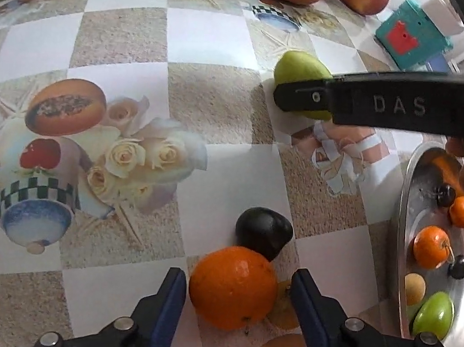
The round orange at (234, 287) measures 3.8 cm across.
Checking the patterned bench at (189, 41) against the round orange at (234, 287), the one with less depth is the round orange.
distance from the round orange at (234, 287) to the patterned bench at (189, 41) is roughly 16.4 cm
